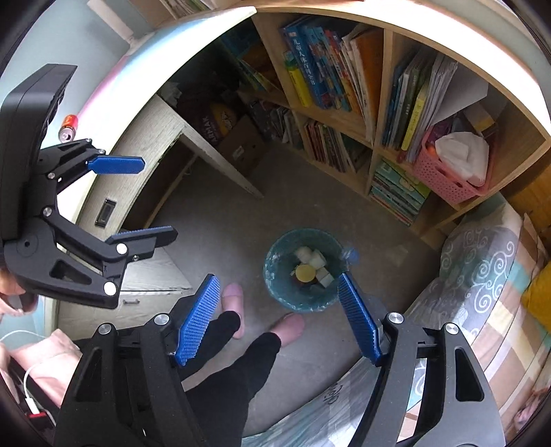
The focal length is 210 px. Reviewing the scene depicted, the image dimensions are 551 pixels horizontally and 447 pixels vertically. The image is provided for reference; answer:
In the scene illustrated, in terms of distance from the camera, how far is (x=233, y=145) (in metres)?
0.815

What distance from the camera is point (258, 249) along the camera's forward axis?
3.043ft

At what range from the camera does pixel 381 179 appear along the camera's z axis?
2.104 feet

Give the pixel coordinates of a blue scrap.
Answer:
(350, 254)

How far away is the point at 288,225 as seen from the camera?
91.5 centimetres

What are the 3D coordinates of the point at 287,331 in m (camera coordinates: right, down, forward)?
(0.037, 0.427, 0.763)

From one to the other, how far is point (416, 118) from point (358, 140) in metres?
0.233

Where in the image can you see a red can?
(69, 127)

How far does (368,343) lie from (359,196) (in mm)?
862

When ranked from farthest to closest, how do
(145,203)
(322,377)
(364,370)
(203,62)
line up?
(145,203)
(322,377)
(203,62)
(364,370)

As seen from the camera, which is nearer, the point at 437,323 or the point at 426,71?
the point at 426,71

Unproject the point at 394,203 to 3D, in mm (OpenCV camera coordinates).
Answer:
(433, -77, 703)

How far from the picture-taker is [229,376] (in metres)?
0.419

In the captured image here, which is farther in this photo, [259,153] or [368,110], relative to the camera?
[259,153]

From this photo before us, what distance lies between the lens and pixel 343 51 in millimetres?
287

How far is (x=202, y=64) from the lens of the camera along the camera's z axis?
61.9 centimetres

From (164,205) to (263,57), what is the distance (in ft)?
3.181

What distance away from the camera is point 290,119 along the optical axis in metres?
0.730

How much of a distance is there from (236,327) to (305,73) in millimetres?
907
